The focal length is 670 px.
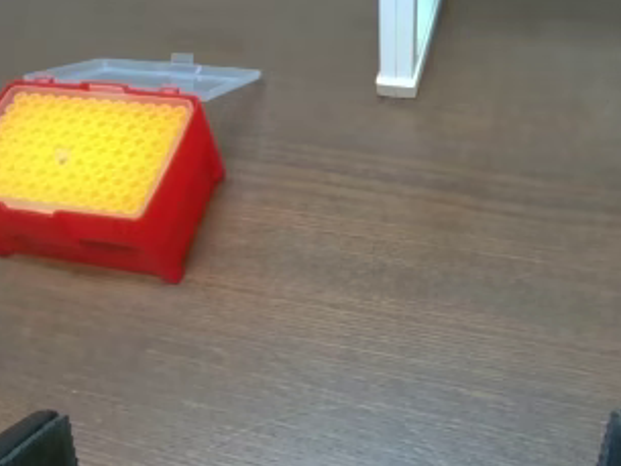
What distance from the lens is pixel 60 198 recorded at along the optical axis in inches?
13.25

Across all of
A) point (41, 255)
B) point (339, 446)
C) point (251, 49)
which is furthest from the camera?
point (251, 49)

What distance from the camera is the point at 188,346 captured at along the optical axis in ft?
1.128

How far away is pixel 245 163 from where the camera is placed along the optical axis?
1.343ft

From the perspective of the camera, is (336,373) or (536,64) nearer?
(336,373)

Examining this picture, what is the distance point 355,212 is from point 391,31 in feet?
0.376

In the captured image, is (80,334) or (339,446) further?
(80,334)

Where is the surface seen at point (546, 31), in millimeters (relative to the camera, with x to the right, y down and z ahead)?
(159, -136, 440)

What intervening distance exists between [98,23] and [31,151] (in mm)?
194

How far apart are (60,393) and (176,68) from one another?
232 millimetres

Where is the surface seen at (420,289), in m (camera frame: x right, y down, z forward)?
(0.057, 0.029, 0.343)

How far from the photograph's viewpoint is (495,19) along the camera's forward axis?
0.454m

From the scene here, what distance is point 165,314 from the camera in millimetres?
357

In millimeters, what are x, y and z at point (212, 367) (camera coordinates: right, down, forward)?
(-48, 67, 336)

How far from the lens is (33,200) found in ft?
1.108

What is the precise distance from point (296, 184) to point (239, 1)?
19.1cm

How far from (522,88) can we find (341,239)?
157mm

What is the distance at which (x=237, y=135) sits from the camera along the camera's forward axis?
42.5 cm

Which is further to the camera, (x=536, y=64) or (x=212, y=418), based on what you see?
(x=536, y=64)

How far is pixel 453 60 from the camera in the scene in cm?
43.7

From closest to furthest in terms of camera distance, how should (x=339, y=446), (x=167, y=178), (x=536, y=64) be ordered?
(x=339, y=446), (x=167, y=178), (x=536, y=64)

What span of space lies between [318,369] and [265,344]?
0.030 meters

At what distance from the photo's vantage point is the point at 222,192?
0.399 m
